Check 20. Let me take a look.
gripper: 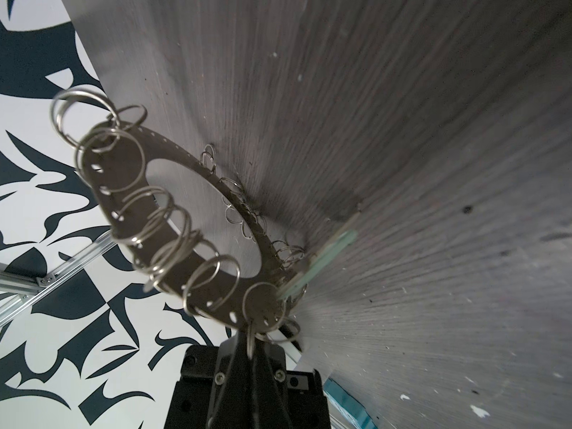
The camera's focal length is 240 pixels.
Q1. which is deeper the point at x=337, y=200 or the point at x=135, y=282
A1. The point at x=135, y=282, by depth.

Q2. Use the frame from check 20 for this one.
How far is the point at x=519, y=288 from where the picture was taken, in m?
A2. I'd estimate 0.090 metres.

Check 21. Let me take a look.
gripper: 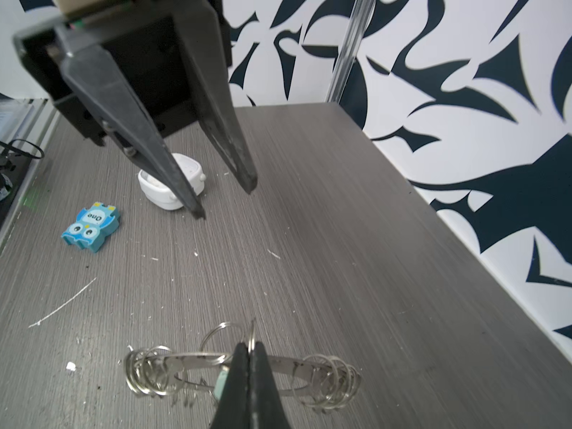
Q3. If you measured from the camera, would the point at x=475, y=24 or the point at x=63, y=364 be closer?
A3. the point at x=63, y=364

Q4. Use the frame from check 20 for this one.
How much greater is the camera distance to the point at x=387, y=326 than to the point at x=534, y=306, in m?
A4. 0.072 metres, approximately.

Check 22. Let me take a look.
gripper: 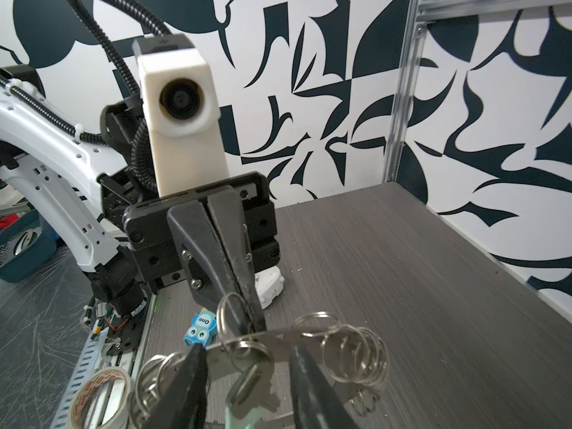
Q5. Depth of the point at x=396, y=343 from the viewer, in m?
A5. Depth: 0.422 metres.

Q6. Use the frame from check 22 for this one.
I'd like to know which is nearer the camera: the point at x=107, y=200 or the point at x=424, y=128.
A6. The nearer one is the point at x=107, y=200.

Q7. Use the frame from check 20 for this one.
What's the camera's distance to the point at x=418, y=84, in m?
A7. About 0.073 metres from the camera.

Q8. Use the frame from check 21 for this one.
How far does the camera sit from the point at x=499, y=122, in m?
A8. Depth: 0.438 metres.

